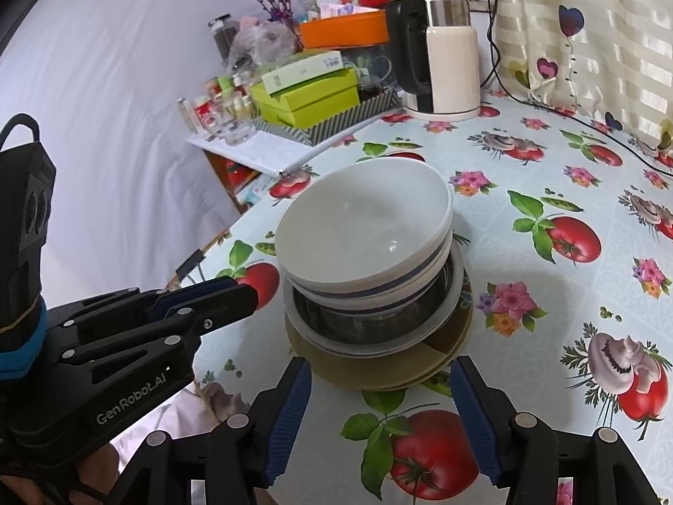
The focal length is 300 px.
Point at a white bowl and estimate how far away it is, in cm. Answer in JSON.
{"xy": [372, 220], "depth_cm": 18.3}
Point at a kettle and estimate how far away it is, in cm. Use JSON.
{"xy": [433, 40], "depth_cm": 33.4}
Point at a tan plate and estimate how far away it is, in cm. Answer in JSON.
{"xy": [402, 369], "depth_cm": 18.9}
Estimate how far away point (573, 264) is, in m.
0.24
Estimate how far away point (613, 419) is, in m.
0.16
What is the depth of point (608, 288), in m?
0.22
